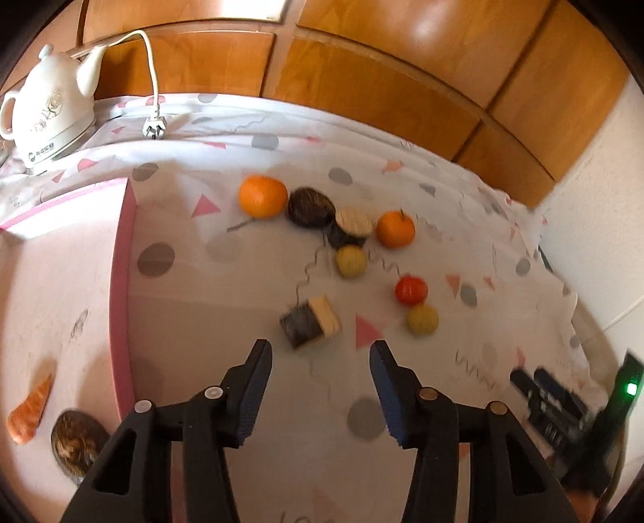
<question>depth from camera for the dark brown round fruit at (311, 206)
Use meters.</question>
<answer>0.207 meters.</answer>
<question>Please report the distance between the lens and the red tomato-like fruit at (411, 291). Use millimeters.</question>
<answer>194 millimeters.</answer>
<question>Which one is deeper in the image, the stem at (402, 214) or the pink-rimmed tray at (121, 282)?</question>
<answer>The stem.</answer>
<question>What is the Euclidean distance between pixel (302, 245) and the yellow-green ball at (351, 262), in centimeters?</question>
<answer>4.4 centimeters.</answer>
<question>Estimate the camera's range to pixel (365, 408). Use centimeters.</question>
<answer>14.7 centimeters.</answer>
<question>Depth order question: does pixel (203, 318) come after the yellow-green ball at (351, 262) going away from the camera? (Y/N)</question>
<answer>N.</answer>
